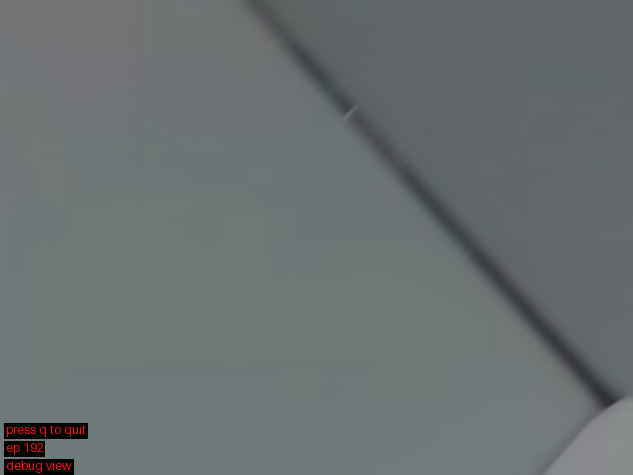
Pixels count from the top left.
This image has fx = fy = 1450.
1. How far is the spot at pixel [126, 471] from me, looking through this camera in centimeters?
78.2 cm.
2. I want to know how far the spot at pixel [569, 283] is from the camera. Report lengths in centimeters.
79.7 cm.
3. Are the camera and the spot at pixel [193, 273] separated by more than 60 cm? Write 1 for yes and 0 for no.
1
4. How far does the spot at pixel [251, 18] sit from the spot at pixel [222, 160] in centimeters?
8.1 cm.
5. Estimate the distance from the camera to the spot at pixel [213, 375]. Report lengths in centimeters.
80.2 cm.
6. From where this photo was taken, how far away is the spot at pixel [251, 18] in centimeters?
82.5 cm.
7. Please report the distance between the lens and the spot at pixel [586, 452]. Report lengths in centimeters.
82.2 cm.
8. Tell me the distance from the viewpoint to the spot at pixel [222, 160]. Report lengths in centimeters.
81.3 cm.
